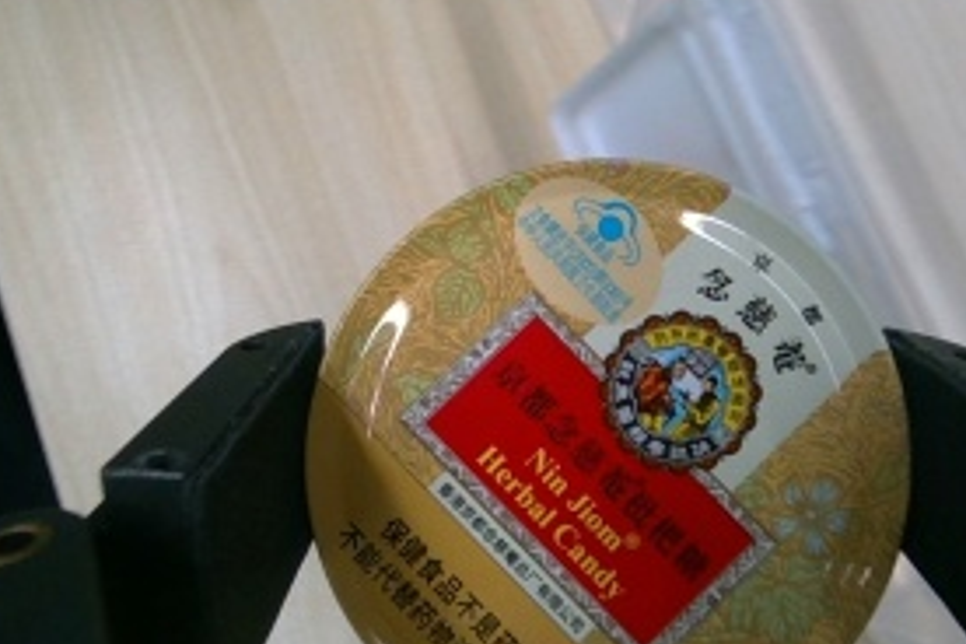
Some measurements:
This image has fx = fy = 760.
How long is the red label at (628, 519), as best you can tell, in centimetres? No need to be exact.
3 cm
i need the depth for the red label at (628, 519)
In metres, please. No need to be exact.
0.08 m
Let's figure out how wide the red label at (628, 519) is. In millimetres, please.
12 mm
